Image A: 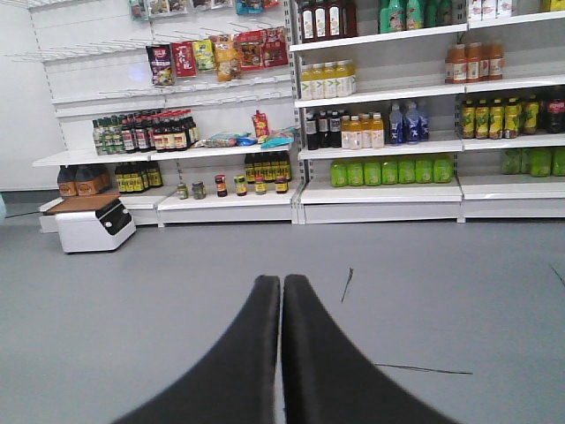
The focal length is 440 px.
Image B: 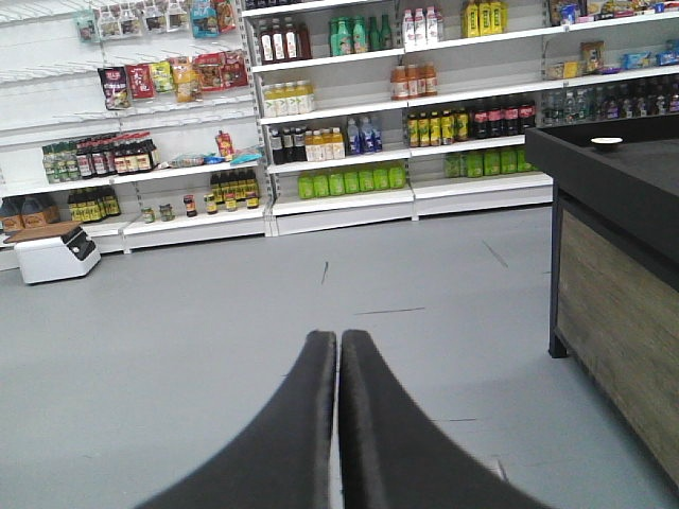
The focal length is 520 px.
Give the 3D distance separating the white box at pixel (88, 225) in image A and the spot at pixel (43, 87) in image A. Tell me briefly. Roughly 1.28 m.
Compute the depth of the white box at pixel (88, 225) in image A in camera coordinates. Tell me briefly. Roughly 2.51 m from the viewpoint.
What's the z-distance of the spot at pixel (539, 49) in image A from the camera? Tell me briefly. Roughly 2.31 m from the viewpoint.
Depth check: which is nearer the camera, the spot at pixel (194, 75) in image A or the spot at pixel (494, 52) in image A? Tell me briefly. The spot at pixel (494, 52) in image A is the nearer one.
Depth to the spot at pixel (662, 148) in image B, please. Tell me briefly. It's about 1.42 m away.
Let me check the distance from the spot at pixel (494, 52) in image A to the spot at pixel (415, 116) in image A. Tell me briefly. I get 0.49 m.
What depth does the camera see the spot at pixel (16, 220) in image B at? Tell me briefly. The camera is 3.40 m from the spot at pixel (16, 220) in image B.
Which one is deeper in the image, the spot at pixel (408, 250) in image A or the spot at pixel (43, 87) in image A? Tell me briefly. The spot at pixel (43, 87) in image A is farther.
